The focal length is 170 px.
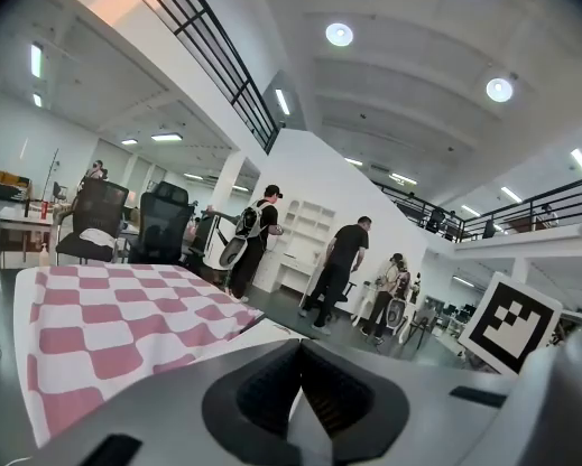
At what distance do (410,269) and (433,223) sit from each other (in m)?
2.214

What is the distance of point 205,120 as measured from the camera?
2.242m

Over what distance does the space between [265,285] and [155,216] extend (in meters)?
2.027

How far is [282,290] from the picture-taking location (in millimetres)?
3171

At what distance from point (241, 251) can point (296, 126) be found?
200.54 inches

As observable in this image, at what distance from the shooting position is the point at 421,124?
3.894 meters

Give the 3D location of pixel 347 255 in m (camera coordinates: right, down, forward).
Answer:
(0.780, 0.311, 2.264)

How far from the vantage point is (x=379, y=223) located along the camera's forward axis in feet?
10.097

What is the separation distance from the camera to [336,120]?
5.357 m

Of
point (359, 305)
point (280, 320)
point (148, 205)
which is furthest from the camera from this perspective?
point (359, 305)

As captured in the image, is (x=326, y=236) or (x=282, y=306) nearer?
(x=282, y=306)

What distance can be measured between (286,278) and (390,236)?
2228mm

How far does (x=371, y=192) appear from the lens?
3194 mm

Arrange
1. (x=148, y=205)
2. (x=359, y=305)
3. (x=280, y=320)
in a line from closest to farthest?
1. (x=148, y=205)
2. (x=280, y=320)
3. (x=359, y=305)

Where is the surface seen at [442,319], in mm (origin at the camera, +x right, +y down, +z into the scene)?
(4435, 2406, 3491)

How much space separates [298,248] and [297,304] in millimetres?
1061

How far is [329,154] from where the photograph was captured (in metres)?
3.467

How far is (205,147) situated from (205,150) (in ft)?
0.671

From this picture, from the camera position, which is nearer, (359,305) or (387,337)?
(387,337)

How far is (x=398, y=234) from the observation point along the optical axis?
299.5 cm

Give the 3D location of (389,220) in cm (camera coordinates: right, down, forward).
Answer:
(193.1, -29.2, 306.0)

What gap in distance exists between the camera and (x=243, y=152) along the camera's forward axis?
3.092m

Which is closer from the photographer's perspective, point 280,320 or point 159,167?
point 280,320
